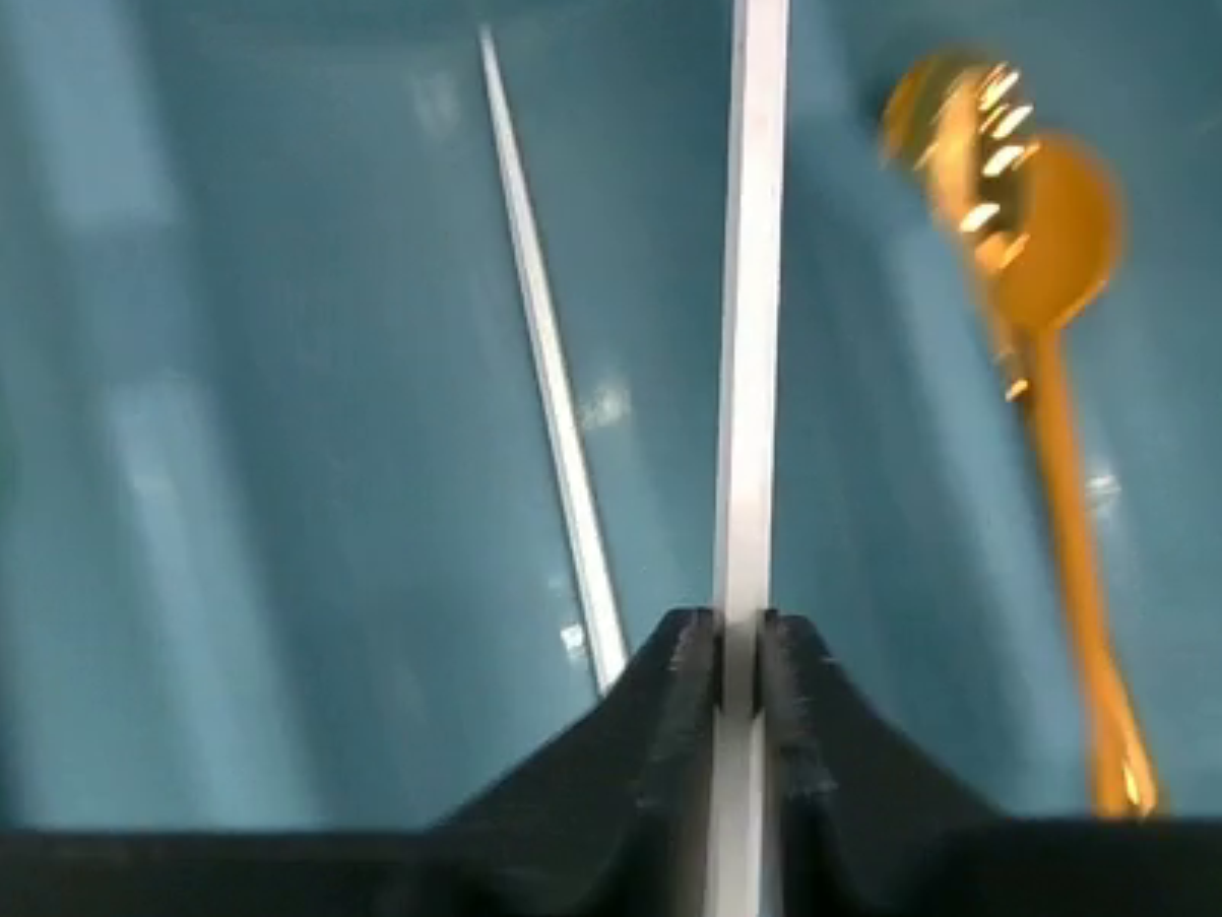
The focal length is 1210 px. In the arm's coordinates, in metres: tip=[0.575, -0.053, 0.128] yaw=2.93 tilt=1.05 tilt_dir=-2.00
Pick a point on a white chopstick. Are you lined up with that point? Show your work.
White chopstick: pixel (757, 202)
Going straight down, the gripper lands at: (733, 638)
Offset right in the picture: about -0.005 m
Offset up in the picture: about 0.046 m
Picture right, in the arm's axes = (cos(yaw), sin(yaw)) = (cos(2.93), sin(2.93)) = (-0.978, 0.210)
Picture up, in the arm's axes = (-sin(yaw), cos(yaw)) = (-0.210, -0.978)
Move = offset right * picture right + offset up * picture up = -0.005 * (-0.978, 0.210) + 0.046 * (-0.210, -0.978) = (-0.005, -0.046) m
New position = tip + move = (0.575, -0.053) + (-0.005, -0.046) = (0.570, -0.099) m
Length of the move = sqrt((-0.005)^2 + (-0.046)^2) = 0.046 m
Lined up (within 0.02 m)? 0.046 >= 0.02, so no
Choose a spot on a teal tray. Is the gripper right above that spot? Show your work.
Teal tray: pixel (318, 293)
Going straight down, the gripper lands at: (733, 638)
Offset right in the picture: about -0.051 m
Offset up in the picture: about 0.067 m
Picture right, in the arm's axes = (cos(yaw), sin(yaw)) = (cos(2.93), sin(2.93)) = (-0.978, 0.210)
Picture up, in the arm's axes = (-sin(yaw), cos(yaw)) = (-0.210, -0.978)
Move = offset right * picture right + offset up * picture up = -0.051 * (-0.978, 0.210) + 0.067 * (-0.210, -0.978) = (0.036, -0.076) m
New position = tip + move = (0.575, -0.053) + (0.036, -0.076) = (0.611, -0.129) m
Length of the move = sqrt(0.036^2 + (-0.076)^2) = 0.084 m
Lined up (within 0.02 m)? 0.084 >= 0.02, so no
